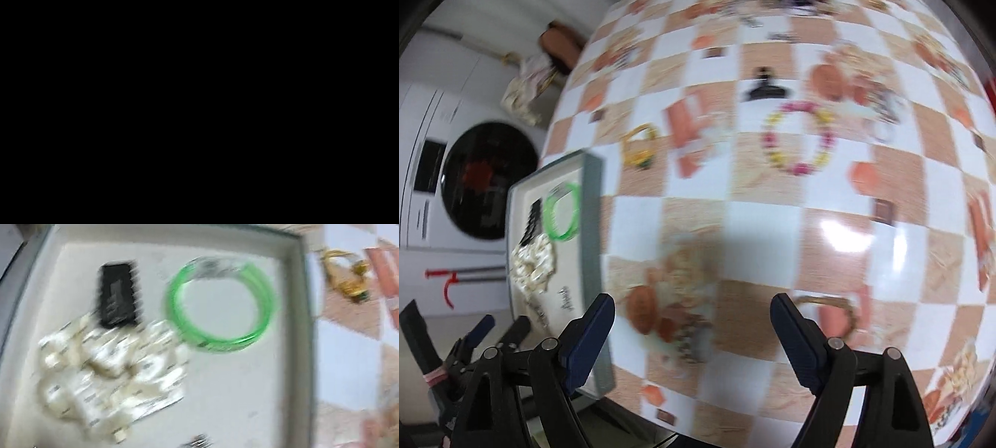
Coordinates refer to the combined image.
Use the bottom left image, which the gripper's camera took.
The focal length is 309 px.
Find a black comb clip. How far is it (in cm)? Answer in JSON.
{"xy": [119, 295], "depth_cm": 21.6}
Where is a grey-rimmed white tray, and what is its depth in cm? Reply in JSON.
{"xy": [303, 355], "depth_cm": 19.3}
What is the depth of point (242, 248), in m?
0.24
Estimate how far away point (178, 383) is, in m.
0.19
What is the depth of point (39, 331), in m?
0.23
